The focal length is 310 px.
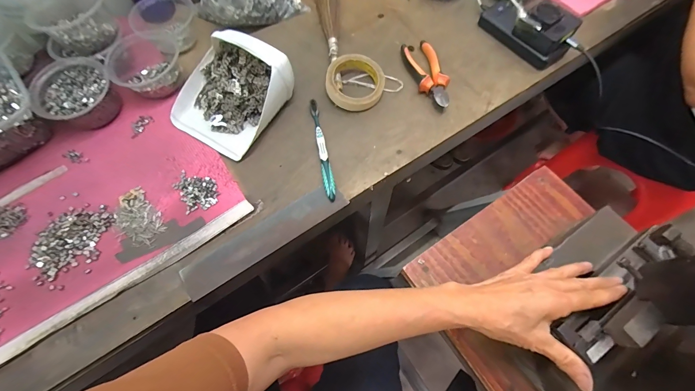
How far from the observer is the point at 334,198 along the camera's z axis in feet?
1.495

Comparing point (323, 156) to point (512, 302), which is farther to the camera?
point (323, 156)

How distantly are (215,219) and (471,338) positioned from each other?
38.8 cm

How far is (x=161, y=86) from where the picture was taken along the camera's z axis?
0.511 m

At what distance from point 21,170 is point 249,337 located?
0.515m

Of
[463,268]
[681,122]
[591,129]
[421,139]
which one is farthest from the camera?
[591,129]

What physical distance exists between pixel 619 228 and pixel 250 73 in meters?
0.554

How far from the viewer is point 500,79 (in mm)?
539

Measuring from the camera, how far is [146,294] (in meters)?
0.418

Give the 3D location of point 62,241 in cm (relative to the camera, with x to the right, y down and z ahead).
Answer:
(-39.0, 6.3, 42.4)

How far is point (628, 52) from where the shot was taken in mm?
718

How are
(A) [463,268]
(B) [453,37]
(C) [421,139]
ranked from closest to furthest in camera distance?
(A) [463,268]
(C) [421,139]
(B) [453,37]

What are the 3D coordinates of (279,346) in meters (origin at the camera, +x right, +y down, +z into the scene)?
(-0.067, 0.150, 0.306)

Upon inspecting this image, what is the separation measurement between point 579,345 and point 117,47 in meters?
0.724

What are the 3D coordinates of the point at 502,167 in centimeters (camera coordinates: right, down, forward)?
(61.9, -11.2, 123.7)

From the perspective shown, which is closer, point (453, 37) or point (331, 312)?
point (331, 312)

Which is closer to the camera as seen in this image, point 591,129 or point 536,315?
point 536,315

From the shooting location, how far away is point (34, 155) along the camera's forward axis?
0.498 meters

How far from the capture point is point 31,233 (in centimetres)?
45.0

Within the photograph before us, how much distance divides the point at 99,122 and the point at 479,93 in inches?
24.87

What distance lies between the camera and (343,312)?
1.044 ft

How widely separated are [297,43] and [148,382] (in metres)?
0.557

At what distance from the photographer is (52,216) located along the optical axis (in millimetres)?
453
